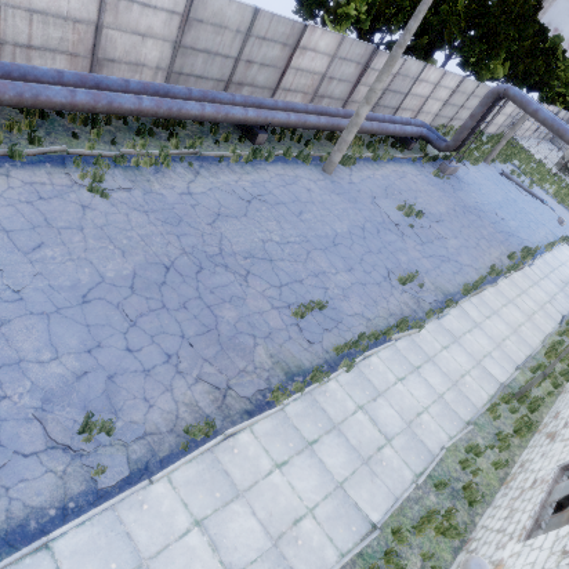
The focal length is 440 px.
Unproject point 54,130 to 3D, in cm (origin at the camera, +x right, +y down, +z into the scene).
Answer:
(-653, -428, 1292)

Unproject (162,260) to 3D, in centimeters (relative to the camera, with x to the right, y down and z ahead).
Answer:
(-307, -55, 1112)

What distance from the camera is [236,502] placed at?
7.49 m

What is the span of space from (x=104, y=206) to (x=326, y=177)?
10.4 metres

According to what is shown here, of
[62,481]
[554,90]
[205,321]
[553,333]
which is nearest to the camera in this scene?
[62,481]

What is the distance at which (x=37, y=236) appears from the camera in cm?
984

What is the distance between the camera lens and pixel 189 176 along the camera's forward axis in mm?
14506

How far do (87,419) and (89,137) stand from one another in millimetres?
9521

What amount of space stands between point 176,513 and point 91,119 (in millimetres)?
11906

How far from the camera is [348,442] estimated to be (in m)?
9.65

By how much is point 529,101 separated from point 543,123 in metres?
1.37

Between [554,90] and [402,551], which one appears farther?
[554,90]

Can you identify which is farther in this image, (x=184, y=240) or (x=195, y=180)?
(x=195, y=180)

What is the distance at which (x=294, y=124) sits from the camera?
752 inches

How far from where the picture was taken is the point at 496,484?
10.9 metres

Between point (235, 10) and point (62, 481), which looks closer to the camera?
point (62, 481)

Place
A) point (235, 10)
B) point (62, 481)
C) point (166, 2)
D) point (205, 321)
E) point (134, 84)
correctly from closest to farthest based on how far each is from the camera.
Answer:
point (62, 481) < point (205, 321) < point (134, 84) < point (166, 2) < point (235, 10)

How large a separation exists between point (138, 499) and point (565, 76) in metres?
65.1

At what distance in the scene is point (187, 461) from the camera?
7.59m

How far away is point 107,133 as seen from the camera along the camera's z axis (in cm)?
1406

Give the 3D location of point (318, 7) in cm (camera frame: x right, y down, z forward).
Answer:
(173, -1428, 2490)

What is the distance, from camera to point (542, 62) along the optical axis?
146 ft

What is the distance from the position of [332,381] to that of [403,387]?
7.86ft
